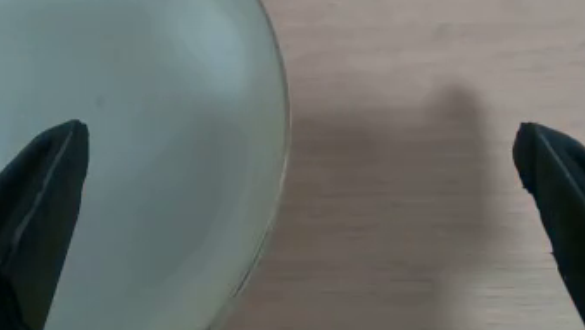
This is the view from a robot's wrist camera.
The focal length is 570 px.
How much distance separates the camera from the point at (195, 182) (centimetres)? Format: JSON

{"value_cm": 14.0}

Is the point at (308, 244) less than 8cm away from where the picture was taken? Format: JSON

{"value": false}

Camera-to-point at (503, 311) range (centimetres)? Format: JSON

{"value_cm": 13.2}

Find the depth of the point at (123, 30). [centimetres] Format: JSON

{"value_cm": 15.1}

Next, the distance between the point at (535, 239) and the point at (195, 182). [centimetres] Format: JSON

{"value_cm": 8.2}

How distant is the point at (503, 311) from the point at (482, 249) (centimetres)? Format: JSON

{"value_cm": 1.4}

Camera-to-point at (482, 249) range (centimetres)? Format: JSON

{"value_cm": 13.5}

